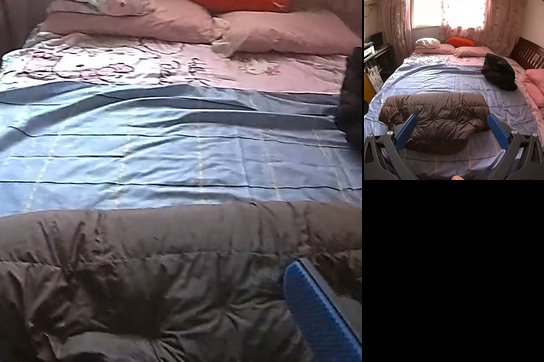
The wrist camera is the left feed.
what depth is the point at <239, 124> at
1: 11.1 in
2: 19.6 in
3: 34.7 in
3

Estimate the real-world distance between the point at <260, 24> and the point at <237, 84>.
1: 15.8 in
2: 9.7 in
1

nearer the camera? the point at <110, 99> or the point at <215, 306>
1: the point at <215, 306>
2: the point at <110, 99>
1

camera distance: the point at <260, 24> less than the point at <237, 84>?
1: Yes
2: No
2

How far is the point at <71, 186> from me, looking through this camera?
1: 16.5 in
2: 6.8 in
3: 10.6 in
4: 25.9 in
4

